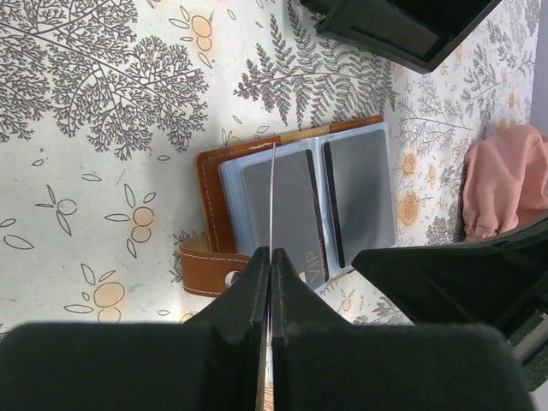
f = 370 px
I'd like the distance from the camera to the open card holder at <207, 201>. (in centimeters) 17.8
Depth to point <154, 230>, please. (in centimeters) 17.1
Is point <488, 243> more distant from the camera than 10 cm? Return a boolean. True
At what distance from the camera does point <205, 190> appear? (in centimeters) 17.7
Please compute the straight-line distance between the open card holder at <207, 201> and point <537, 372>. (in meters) 0.171
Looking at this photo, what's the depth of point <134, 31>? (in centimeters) 15.9
